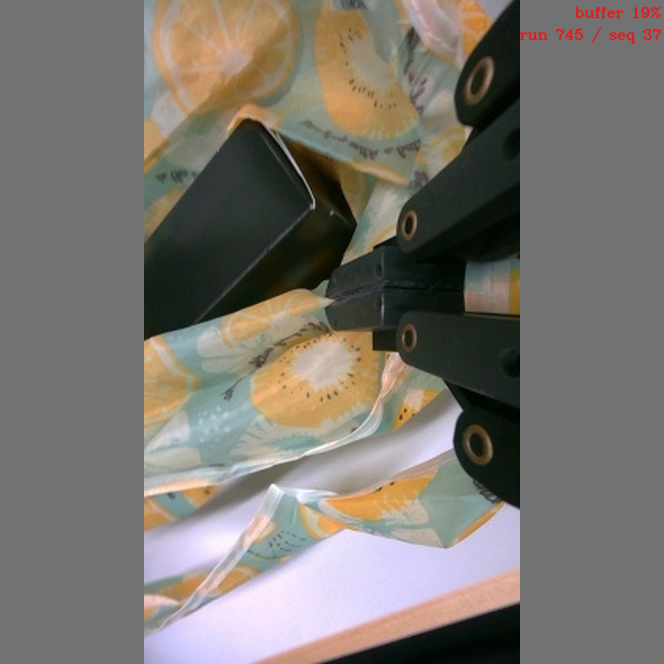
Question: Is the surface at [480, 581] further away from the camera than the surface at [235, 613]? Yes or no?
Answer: No

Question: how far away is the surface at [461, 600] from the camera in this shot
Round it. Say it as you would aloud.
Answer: Thirteen centimetres

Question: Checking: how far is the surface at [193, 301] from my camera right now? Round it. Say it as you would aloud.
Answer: Ten centimetres

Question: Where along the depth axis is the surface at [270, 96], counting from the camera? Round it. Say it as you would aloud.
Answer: Twelve centimetres

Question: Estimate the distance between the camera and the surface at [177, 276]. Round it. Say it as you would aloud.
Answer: Thirteen centimetres

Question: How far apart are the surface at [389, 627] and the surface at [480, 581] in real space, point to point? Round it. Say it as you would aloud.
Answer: Five centimetres

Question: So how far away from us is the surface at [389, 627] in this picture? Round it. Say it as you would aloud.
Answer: Fifteen centimetres

